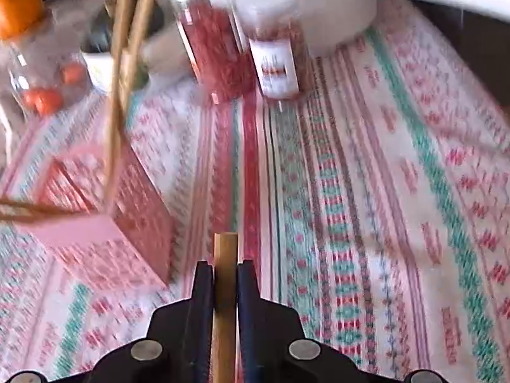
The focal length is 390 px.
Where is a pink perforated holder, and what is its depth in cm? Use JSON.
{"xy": [113, 248], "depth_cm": 25.4}
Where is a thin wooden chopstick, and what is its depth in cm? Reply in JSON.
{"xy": [226, 242], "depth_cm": 13.1}
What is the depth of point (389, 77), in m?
0.391
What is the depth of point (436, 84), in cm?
36.4
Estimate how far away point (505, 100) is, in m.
0.652
